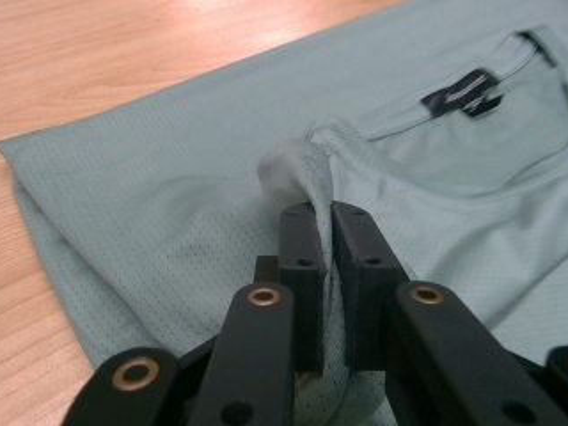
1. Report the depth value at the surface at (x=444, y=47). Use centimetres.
~26.8 centimetres
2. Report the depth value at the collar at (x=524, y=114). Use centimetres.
~23.3 centimetres
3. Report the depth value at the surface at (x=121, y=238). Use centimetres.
~16.2 centimetres
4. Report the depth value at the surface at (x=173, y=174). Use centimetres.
~18.8 centimetres
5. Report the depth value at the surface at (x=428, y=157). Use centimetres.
~20.8 centimetres
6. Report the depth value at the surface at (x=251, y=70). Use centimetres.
~23.5 centimetres
